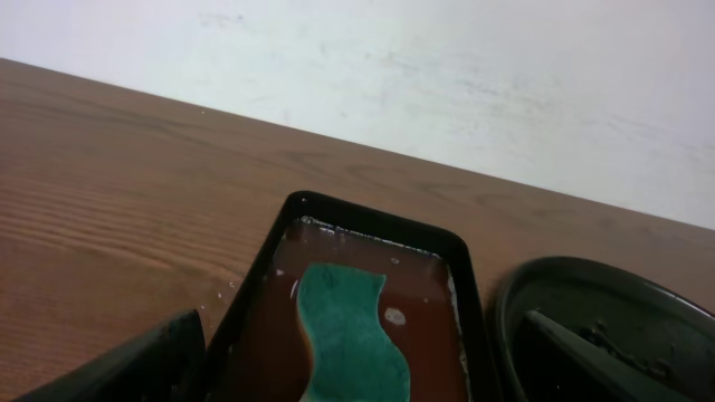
what is distance between the table at (112, 191) and the pale wall at (448, 77) 18 in
What's the depth of the pale wall at (448, 77) in this frame? 22 in
how about the brown tray at (369, 212), is it farther than 10 in from the camera yes
camera to the sponge at (352, 334) distance pls 10 in
What is the depth value of the table at (112, 191)? 14 in
Based on this photo, what's the distance between the black tray at (604, 269) and the sponge at (352, 334)? 14 in
For this image, determine the depth of the black tray at (604, 269). 17 in
Estimate the real-world distance between the brown tray at (369, 212) and the spot at (441, 204). 7 in
